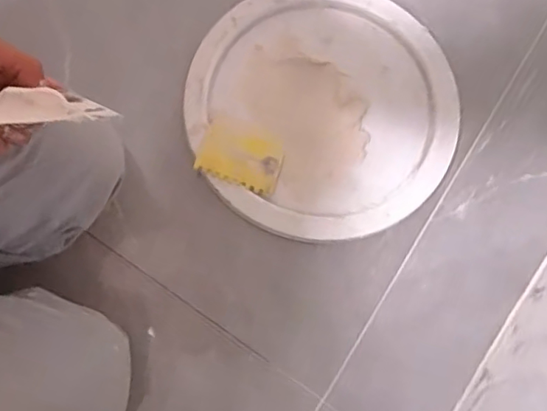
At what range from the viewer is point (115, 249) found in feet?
1.955

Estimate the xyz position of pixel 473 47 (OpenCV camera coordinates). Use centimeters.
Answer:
(24.0, -19.2, 67.3)

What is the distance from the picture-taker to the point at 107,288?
586 mm

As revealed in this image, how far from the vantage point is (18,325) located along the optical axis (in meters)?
0.453

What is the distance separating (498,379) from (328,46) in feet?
1.273

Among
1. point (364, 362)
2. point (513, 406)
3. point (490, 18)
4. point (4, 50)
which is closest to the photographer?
point (4, 50)

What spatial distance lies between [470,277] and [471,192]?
91 mm

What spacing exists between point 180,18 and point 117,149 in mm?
225

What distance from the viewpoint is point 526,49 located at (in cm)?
67.4

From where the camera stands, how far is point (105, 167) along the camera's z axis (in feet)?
1.767

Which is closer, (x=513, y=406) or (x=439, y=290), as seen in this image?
(x=513, y=406)

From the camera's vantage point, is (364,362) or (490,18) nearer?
(364,362)

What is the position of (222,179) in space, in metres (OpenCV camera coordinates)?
(-0.056, -0.029, 0.598)

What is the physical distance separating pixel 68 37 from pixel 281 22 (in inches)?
10.10

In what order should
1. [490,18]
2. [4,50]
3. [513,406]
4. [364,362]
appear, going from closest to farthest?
[4,50], [513,406], [364,362], [490,18]

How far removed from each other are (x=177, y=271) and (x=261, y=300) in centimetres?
9.5

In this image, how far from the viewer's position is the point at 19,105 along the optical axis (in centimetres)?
36.1

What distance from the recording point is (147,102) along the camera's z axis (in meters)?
0.630

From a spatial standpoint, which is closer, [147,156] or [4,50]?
[4,50]

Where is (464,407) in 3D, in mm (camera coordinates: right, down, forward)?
(186, 196, 580)

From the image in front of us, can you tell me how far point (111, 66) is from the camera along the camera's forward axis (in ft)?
2.090

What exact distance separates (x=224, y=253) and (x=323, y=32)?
0.281 m

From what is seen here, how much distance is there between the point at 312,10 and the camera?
0.647 m
